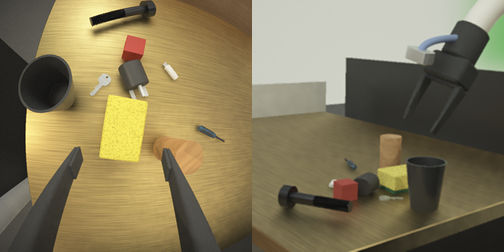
(1) camera to the screwdriver located at (208, 132) distance pls
Answer in inches. A rough figure will do.
Solution: about 10 inches
(2) Which is the more distant of the sponge located at (123, 129) and pixel (203, 184)?
Solution: pixel (203, 184)
(3) Which is nearer to the camera, would you say: the plug located at (134, 77) or the cylinder located at (181, 152)?
Solution: the cylinder
